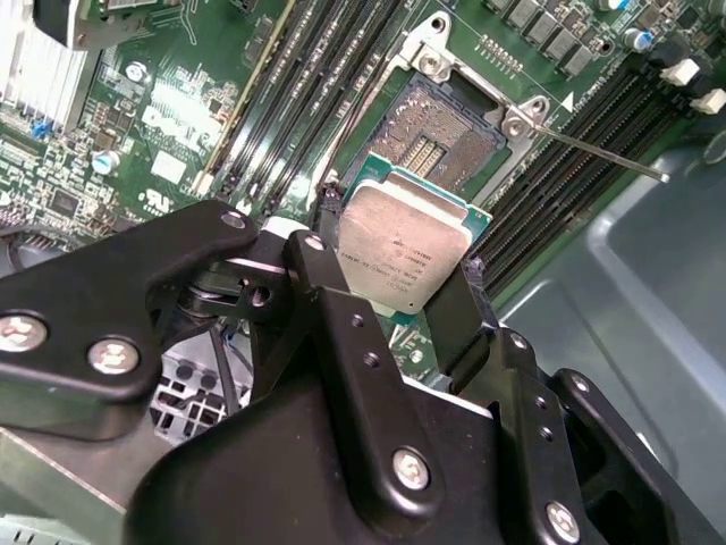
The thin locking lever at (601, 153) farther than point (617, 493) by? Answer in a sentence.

The range offset of the thin locking lever at (601, 153) beyond point (617, 493) is 6.0 cm.

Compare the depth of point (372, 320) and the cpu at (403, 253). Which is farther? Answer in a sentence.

Of the two, point (372, 320) and the cpu at (403, 253), the farther is the cpu at (403, 253).

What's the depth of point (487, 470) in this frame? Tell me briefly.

The depth at point (487, 470) is 8.0 cm.

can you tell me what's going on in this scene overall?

a black robotic gripper is holding a processor just by an open socket on a green motherboard. there are long black memory slots on both sides of the socket, and a bare grey metal surface is off to the right.

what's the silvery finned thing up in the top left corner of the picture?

it looks like a metal heat sink.

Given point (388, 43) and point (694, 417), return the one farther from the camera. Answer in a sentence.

Between point (388, 43) and point (694, 417), the object deeper in the scene is point (388, 43).

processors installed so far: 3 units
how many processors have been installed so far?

3 units have been installed so far.

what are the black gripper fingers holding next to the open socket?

the gripper fingers are holding a cpu next to the open socket.

